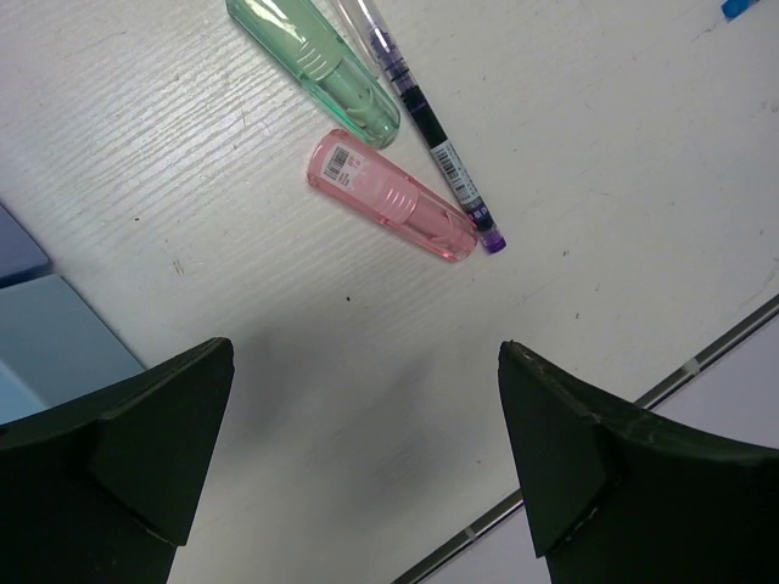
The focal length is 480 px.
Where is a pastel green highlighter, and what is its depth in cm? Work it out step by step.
Pixel: (287, 27)
Opposite edges: (299, 80), (341, 37)
Span in the image = √((341 - 299)² + (80 - 37)²) = 60 px
True span ≈ 2.4 cm
Distance from the camera = focal length · true span / span in the image = 480 · 2.4 / 60 = 19.2 cm
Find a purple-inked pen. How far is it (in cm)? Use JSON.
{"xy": [458, 179], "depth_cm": 21.8}
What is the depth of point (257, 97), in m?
0.20
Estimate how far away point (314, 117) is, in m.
0.21
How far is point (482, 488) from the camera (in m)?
0.26
